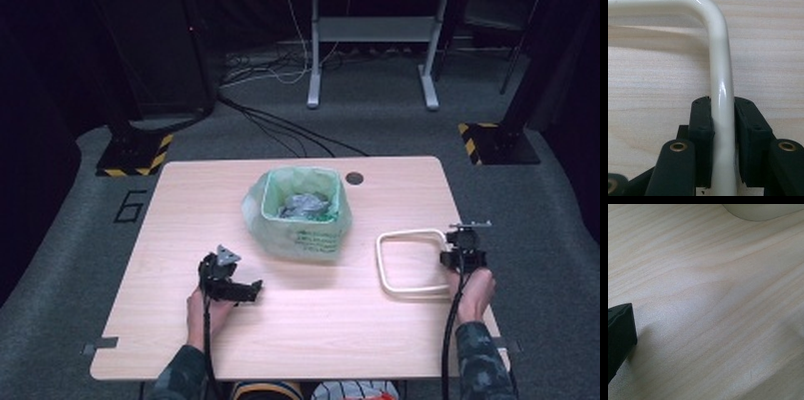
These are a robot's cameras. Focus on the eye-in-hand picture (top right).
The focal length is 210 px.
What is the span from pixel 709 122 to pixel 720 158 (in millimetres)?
14

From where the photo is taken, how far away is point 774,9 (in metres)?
0.14

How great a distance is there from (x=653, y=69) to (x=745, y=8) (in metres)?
0.07

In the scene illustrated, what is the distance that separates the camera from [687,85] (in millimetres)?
123

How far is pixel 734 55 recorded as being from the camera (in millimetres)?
129

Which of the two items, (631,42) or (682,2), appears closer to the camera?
(682,2)

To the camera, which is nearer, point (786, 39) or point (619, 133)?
point (619, 133)

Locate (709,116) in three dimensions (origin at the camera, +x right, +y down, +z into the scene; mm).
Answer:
(1, 8, 82)

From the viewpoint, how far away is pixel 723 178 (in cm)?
7.7

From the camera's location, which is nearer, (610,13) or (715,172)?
(715,172)

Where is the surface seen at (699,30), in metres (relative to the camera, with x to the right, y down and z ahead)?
(-0.004, -0.043, 0.134)

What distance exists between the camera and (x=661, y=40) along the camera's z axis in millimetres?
131

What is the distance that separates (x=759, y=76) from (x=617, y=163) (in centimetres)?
9.4

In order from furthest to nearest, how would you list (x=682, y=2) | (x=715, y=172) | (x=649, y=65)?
(x=649, y=65), (x=682, y=2), (x=715, y=172)

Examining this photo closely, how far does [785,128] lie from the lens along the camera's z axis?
0.378ft

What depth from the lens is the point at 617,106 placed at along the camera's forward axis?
0.385 ft

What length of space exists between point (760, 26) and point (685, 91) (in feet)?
0.21

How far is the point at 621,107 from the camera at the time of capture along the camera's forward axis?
11.7 centimetres

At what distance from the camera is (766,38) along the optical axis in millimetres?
133

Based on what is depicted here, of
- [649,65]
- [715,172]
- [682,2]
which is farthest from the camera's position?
[649,65]

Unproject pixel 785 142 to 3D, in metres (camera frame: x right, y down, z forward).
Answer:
(0.027, 0.015, 0.070)

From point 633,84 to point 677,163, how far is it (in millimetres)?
75

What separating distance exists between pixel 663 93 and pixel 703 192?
0.196 ft
